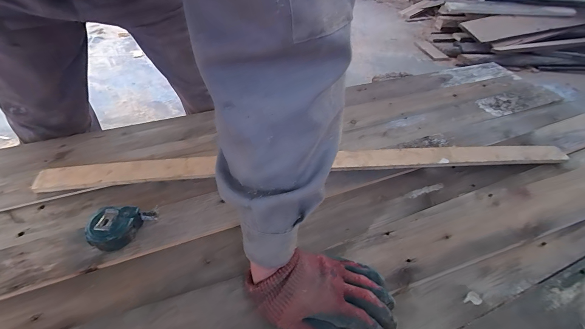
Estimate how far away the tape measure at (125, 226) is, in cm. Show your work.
Edges: (89, 220), (156, 219)
Actual size ≈ 10.1 cm
Apparent size = √((156 - 89)² + (220 - 219)²) = 67 px
Focal length ≈ 290 px
Depth = focal length · actual size / apparent size = 290 · 10.1 / 67 = 43.7 cm
